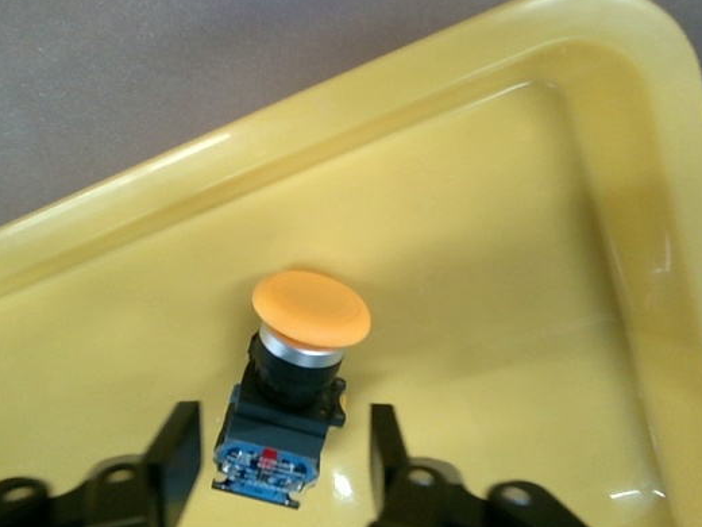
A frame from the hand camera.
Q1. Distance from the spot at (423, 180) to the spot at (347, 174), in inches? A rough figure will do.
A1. Approx. 1 in.

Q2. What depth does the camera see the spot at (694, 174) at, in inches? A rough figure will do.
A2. Approx. 6 in.

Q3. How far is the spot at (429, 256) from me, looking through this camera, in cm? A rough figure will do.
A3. Approx. 19 cm.

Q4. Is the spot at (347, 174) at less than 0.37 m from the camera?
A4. Yes.

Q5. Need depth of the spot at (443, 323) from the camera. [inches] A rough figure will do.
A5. Approx. 8 in.

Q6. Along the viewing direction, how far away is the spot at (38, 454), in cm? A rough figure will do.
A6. Approx. 21 cm.

